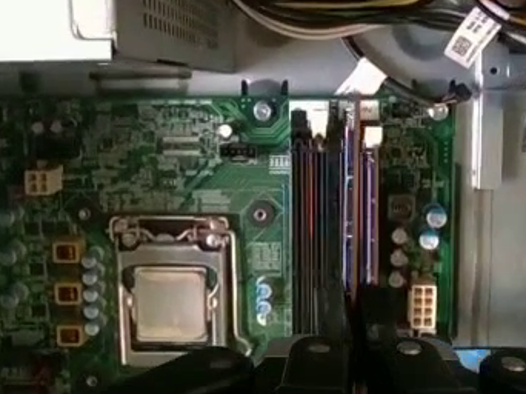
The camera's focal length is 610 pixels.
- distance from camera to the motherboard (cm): 25.2
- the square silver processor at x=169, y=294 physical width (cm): 3.2
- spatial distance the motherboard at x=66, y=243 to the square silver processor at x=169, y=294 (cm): 4.8
